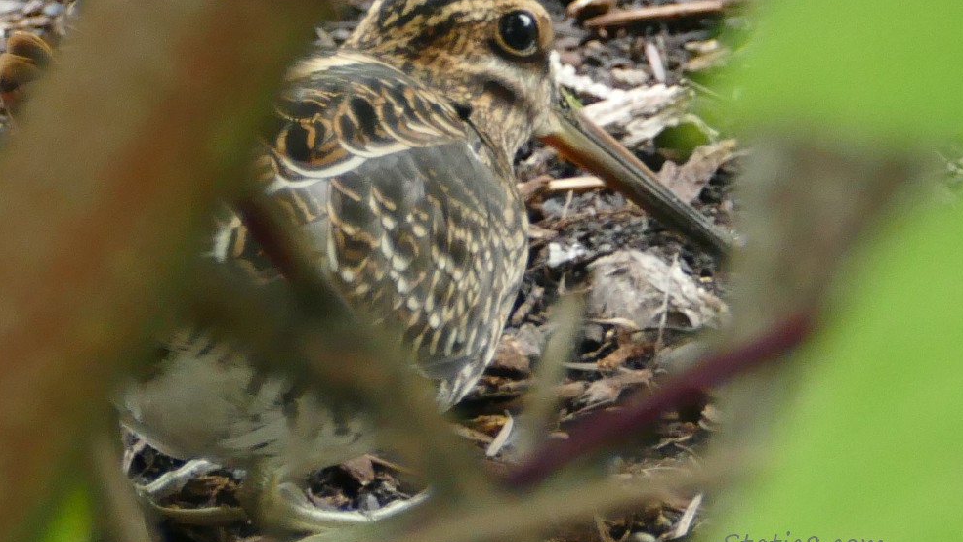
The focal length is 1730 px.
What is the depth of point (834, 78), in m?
0.17
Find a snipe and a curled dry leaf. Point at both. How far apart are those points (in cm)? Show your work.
Snipe: pixel (389, 207), depth ~ 37.9 cm
Curled dry leaf: pixel (649, 292), depth ~ 48.7 cm
Offset across the image ~ 7.4 cm
Depth offset = 48.7 - 37.9 = 10.8 cm
Distance = sqrt(offset across the image**2 + depth offset**2) = sqrt(7.4**2 + 10.8**2) = 13.1 cm
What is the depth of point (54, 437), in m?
0.20
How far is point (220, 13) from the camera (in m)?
0.19
